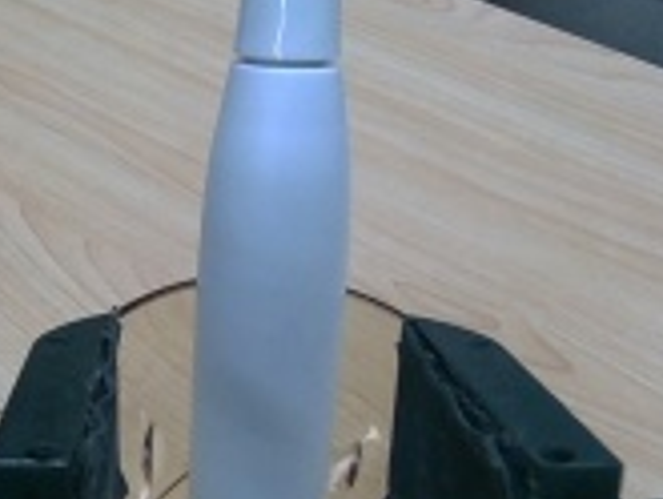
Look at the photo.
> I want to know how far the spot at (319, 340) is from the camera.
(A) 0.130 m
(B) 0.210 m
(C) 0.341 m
(A)
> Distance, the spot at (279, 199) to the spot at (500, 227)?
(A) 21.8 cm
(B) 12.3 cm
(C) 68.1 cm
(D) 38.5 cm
(A)
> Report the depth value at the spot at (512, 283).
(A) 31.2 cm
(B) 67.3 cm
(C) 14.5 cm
(A)
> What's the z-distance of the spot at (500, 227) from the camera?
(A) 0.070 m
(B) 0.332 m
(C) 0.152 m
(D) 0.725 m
(B)
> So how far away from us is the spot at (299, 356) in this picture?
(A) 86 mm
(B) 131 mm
(B)
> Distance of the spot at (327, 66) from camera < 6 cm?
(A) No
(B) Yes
(A)
